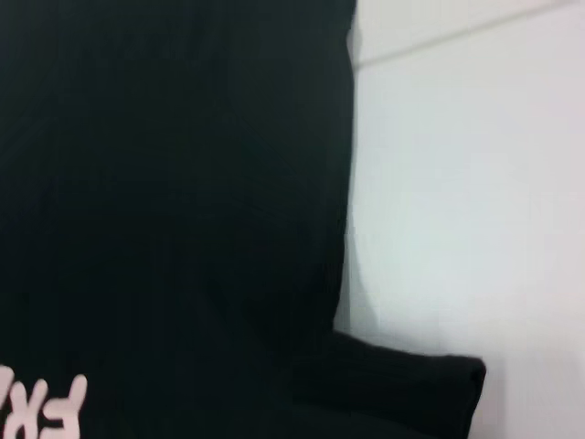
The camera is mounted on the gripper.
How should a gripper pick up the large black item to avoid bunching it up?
Pinch it gently near an edge and lift slowly, keeping it spread flat.
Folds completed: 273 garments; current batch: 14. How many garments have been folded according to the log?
273 garments
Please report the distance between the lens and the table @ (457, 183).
Estimated at 31.2 centimeters.
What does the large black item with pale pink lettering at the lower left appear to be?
It appears to be a black shirt.
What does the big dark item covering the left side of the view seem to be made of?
Soft fabric
